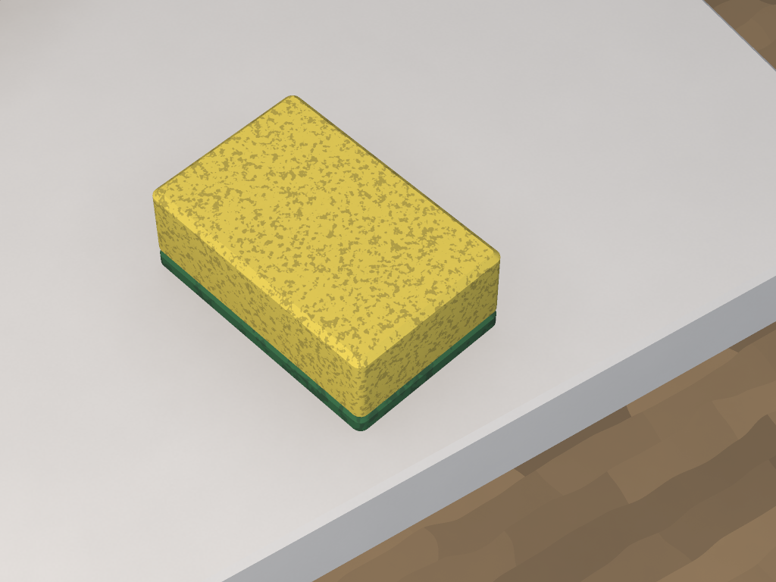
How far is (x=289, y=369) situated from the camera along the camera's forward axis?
1.968 feet

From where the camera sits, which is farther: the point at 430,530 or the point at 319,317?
the point at 430,530

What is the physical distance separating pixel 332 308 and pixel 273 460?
46 mm

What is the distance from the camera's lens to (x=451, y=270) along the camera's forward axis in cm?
58.4

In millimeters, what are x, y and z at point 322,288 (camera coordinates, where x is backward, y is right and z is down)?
(-580, -18, -1)

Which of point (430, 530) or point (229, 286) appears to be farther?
point (430, 530)

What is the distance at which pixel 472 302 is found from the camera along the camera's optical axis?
59.2cm

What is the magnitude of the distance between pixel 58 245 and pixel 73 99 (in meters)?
0.058

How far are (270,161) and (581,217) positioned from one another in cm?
9.7

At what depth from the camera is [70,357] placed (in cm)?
60.6

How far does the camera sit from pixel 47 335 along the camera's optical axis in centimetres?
61.1

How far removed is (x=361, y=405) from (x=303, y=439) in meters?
0.021

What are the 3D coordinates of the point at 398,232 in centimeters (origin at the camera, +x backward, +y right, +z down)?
(-59.2, 0.3, -1.6)

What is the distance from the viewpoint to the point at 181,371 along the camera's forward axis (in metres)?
0.603

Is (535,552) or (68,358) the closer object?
(68,358)

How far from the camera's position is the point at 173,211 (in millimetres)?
598

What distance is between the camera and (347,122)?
66.0 centimetres

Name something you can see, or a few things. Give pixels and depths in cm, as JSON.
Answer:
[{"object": "sponge", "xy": [327, 260], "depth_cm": 58.6}]
